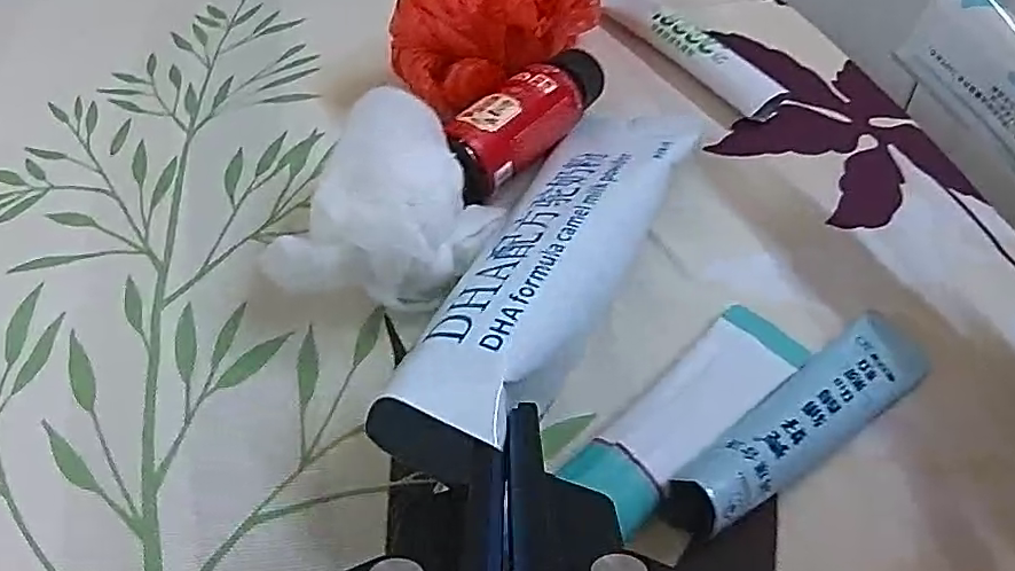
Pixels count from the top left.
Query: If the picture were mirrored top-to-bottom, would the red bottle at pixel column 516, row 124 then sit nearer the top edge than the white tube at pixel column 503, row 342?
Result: no
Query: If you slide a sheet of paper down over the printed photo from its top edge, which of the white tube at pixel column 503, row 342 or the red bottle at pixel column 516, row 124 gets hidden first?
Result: the red bottle
